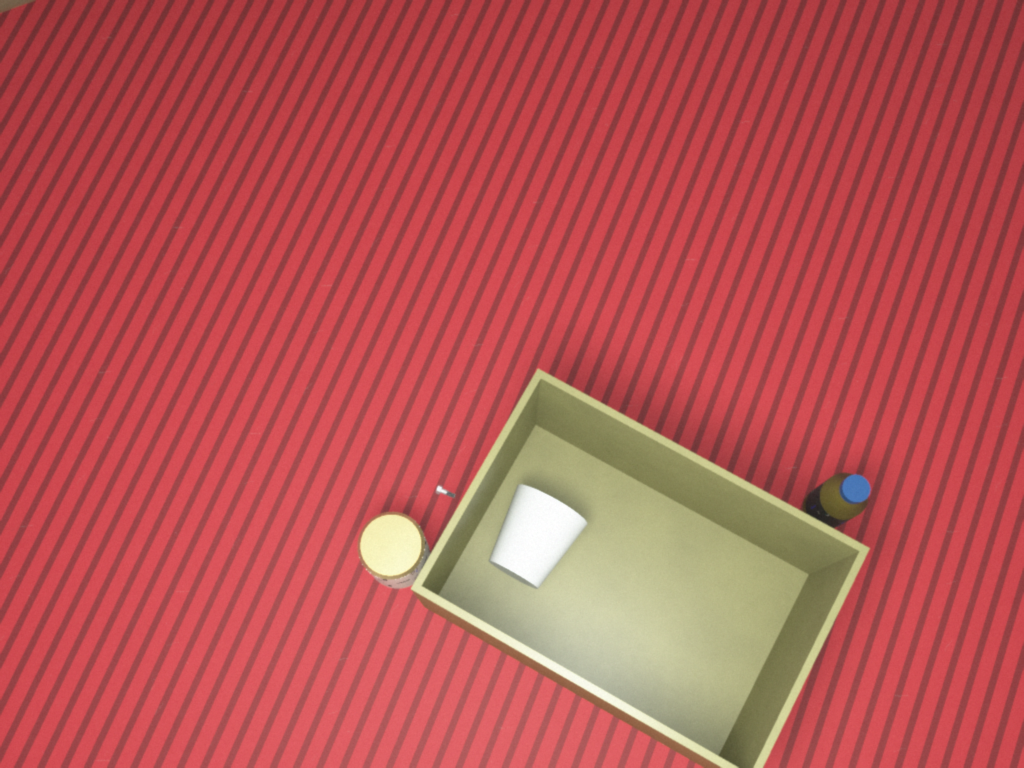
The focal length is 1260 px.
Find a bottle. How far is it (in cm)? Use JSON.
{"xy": [838, 499], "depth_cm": 137.3}
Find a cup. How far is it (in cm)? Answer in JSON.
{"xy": [534, 536], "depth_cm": 139.2}
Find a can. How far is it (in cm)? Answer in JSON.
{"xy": [393, 549], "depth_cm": 136.5}
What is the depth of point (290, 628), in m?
1.451
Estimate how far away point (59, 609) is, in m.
1.455
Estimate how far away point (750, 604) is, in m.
1.458
